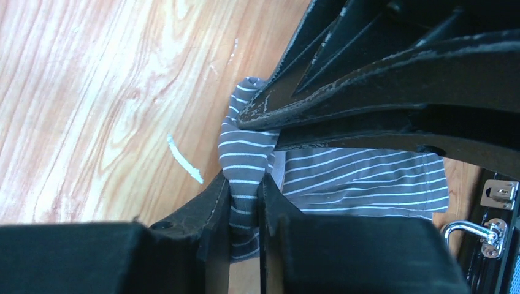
Does the striped cloth at (x=338, y=180) appear on the right-hand side relative to the gripper?
Yes.

How much approach distance remains between the fingertips and the striped cloth at (x=338, y=180)? (in cm)
1.2

